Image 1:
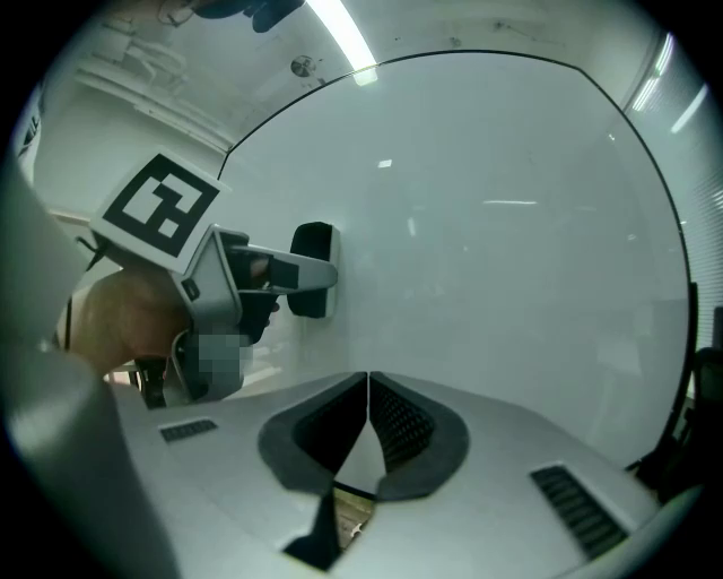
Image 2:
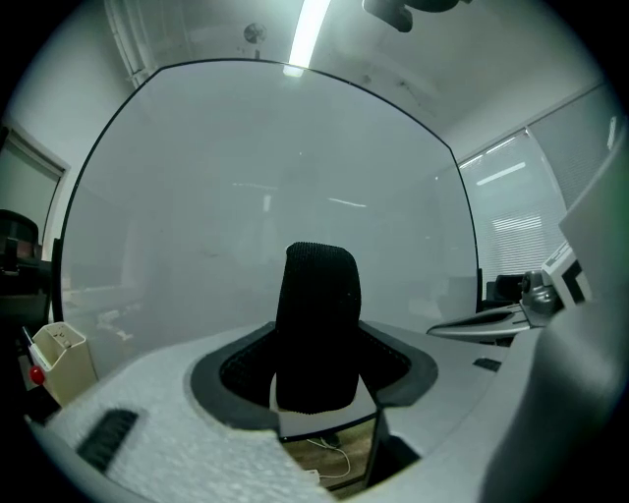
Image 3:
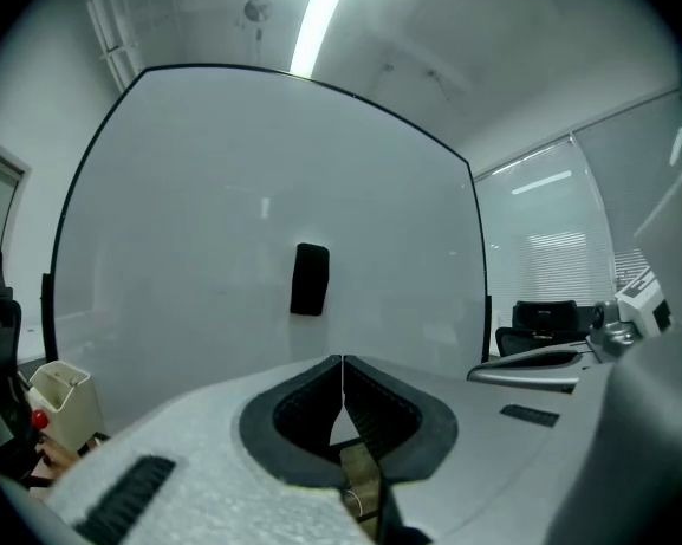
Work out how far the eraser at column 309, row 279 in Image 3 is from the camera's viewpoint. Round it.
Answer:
26 cm from the camera.
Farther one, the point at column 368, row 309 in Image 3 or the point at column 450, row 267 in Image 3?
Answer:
Looks like the point at column 450, row 267 in Image 3.
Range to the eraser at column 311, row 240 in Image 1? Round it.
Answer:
It's about 19 cm away.
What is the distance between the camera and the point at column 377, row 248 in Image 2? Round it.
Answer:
Roughly 25 cm from the viewpoint.
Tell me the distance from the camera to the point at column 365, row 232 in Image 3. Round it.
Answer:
The point at column 365, row 232 in Image 3 sits about 35 cm away.
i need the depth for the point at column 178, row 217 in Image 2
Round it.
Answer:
Somewhere near 16 cm.
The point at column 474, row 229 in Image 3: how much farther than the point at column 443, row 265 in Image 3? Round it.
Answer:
It's 10 cm deeper.
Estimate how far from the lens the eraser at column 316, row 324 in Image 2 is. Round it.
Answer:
That's 10 cm.
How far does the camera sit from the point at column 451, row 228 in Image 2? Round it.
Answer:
The point at column 451, row 228 in Image 2 sits about 34 cm away.
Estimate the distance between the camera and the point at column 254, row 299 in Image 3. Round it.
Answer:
The camera is 26 cm from the point at column 254, row 299 in Image 3.
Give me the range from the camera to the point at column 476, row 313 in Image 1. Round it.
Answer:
Roughly 15 cm from the viewpoint.
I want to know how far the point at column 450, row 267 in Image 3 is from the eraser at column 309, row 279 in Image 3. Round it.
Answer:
About 41 cm apart.
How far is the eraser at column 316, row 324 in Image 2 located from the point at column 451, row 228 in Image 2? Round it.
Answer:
Estimated: 47 cm.
